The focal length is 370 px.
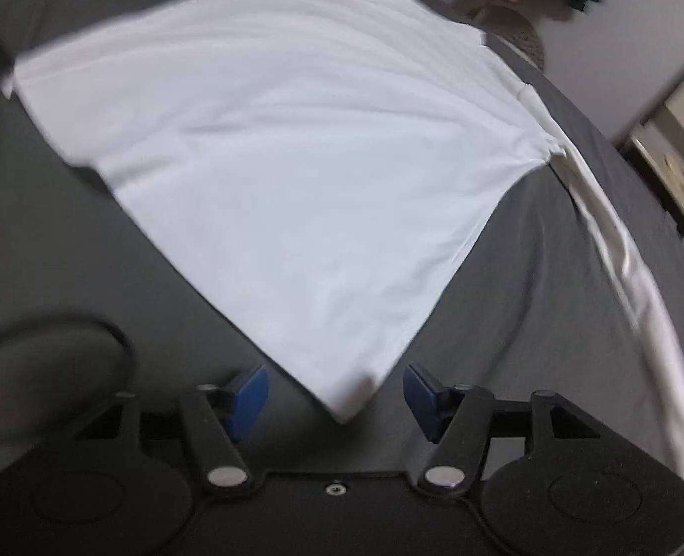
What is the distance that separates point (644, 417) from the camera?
0.831ft

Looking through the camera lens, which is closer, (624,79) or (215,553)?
(215,553)

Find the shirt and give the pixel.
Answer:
(279, 148)

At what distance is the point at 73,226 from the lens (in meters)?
0.18

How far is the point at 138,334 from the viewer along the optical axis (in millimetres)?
171

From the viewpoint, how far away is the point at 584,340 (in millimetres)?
266

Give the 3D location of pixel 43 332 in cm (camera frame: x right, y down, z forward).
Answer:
(-15.9, 2.8, 15.1)

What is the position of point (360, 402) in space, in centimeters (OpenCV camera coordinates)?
(1.0, 6.7, 19.3)

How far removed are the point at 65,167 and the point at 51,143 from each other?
3.2cm

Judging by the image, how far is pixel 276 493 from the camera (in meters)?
0.05

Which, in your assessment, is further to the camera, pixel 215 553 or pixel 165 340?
pixel 165 340

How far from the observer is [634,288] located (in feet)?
1.05

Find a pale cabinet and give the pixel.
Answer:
(683, 122)

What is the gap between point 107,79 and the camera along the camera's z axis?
0.23m

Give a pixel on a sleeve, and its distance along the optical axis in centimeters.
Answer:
(649,316), 30.1 centimeters

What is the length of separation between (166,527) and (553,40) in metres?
1.93

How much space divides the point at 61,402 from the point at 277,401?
0.379 feet

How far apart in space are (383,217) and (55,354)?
22.0cm

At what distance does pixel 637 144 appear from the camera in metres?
0.90

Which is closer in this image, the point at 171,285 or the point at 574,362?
the point at 171,285

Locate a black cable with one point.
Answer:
(115, 332)
